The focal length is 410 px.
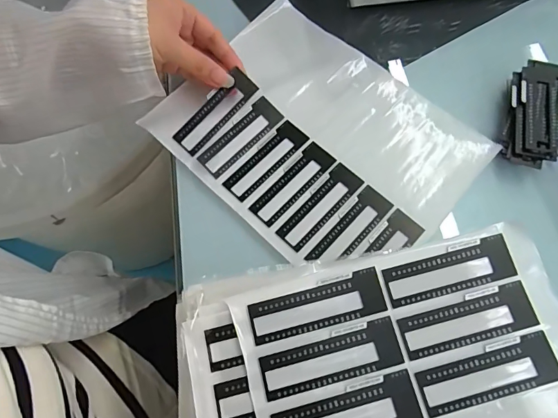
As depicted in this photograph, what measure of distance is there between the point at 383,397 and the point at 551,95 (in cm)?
30.0

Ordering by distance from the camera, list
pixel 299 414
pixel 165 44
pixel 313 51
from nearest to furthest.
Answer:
1. pixel 299 414
2. pixel 165 44
3. pixel 313 51

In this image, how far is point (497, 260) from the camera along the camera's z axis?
0.881 ft

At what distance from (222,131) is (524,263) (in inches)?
10.20

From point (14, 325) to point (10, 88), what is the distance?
18.3cm

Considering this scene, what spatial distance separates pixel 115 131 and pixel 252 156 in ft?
1.475

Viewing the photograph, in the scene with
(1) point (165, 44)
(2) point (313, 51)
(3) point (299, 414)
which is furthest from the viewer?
(2) point (313, 51)

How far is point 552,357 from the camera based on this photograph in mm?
249

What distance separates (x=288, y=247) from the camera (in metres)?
0.335

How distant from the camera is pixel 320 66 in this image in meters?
0.393

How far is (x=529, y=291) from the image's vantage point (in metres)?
0.262

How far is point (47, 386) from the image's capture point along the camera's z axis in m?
0.292

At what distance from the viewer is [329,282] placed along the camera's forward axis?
0.876ft

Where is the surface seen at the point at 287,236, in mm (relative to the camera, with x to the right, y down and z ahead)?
(7, 22, 337)

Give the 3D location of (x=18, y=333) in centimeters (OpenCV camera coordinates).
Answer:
(-16.7, 8.0, 27.1)

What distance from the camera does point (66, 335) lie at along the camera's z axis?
0.327m

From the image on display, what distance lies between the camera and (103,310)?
407 mm

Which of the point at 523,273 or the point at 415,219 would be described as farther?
the point at 415,219

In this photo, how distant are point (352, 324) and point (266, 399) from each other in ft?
0.226

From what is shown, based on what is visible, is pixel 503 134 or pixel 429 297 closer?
pixel 429 297

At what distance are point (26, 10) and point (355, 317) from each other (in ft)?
1.100

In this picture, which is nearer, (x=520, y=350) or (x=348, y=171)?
(x=520, y=350)

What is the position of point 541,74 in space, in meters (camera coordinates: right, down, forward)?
(0.239, -0.123, 0.358)
